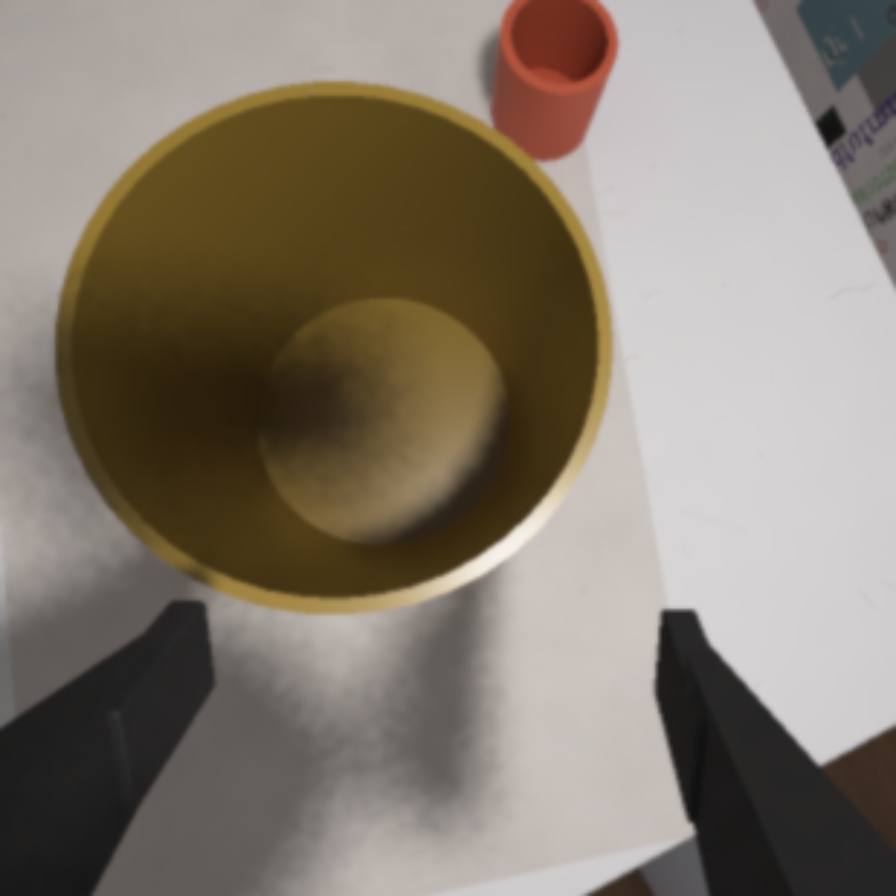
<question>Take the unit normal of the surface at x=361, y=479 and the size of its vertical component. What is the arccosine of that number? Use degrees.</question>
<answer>0</answer>
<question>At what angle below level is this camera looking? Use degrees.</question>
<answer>84</answer>
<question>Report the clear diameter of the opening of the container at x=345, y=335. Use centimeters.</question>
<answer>12.6</answer>
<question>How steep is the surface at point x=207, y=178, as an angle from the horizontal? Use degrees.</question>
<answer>90</answer>
